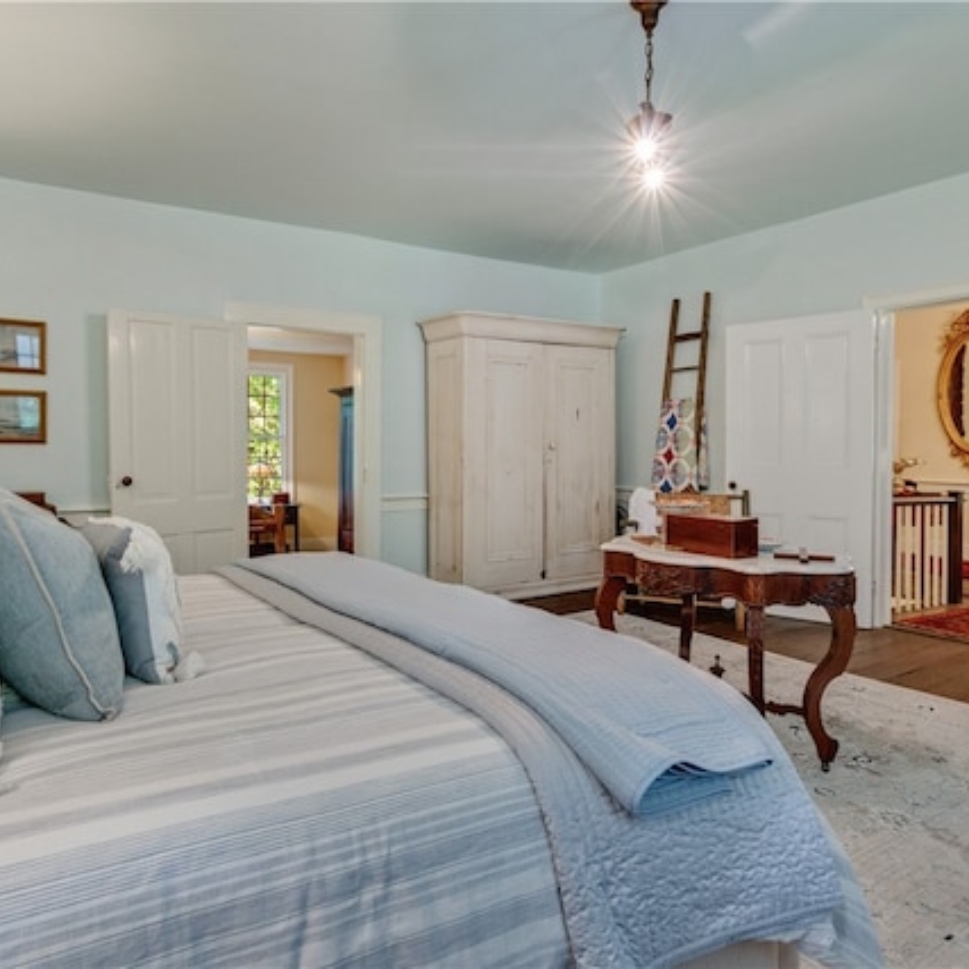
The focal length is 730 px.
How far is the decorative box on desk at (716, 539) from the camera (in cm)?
262.7
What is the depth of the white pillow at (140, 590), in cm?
139.5
